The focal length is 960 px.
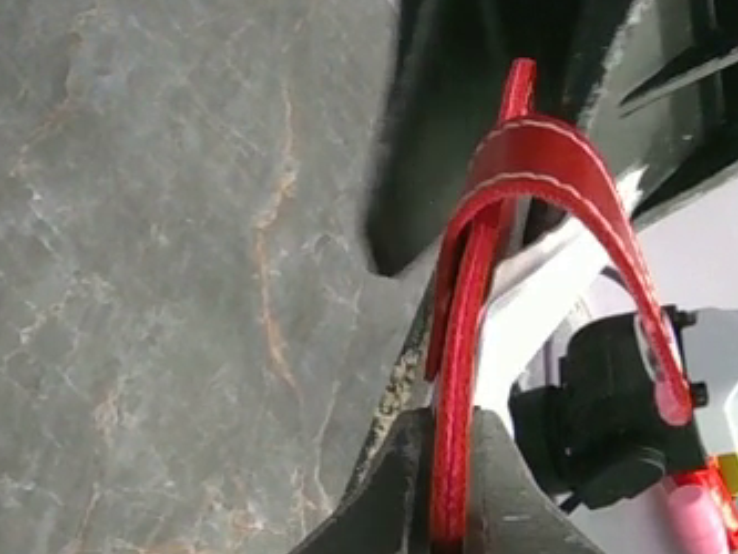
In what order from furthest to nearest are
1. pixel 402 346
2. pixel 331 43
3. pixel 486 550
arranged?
pixel 331 43, pixel 402 346, pixel 486 550

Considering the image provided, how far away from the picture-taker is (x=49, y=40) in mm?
392

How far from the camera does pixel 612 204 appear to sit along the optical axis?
12.6 centimetres

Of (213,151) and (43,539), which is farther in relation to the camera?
(213,151)

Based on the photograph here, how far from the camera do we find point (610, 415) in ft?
1.518

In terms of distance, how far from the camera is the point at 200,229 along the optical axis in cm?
43.3

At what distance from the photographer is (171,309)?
400 millimetres

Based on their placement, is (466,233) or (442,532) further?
(466,233)

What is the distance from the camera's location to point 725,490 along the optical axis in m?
0.879

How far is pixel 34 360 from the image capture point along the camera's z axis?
1.101ft

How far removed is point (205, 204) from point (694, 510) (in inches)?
23.12

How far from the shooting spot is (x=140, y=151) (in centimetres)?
41.6

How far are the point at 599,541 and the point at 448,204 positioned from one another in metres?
0.567

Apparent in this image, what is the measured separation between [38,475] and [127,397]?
0.050 meters

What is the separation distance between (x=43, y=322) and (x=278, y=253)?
0.152 meters

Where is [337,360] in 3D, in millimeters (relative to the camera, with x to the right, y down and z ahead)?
(-15, 42, 490)

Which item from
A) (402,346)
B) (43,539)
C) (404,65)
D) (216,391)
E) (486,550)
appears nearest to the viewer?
(486,550)

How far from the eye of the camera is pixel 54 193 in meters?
0.368

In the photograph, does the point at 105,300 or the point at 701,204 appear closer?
the point at 105,300

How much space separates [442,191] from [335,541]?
0.369 ft

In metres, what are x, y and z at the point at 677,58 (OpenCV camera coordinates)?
(0.062, -0.044, 0.188)

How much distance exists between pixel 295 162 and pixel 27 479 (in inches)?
9.72

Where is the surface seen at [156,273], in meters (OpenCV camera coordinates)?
(-0.085, -0.001, 0.400)
